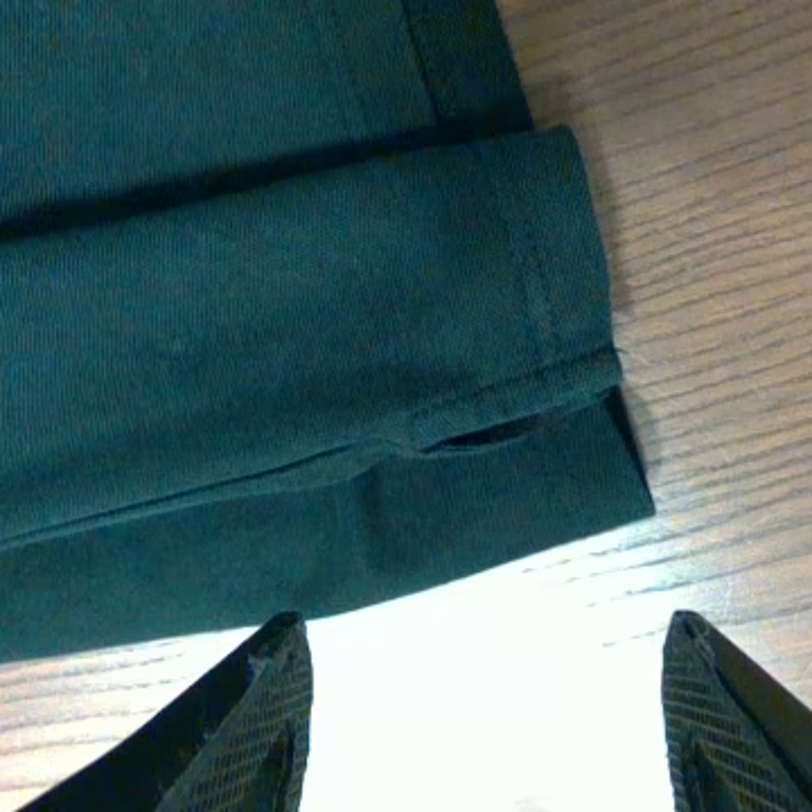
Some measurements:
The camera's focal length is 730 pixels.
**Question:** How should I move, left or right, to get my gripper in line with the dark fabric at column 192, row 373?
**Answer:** Left

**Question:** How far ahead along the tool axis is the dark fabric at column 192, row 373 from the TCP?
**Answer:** Around 8.7 centimetres

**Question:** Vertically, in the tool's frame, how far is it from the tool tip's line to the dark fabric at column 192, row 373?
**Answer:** Up: 0.6 centimetres

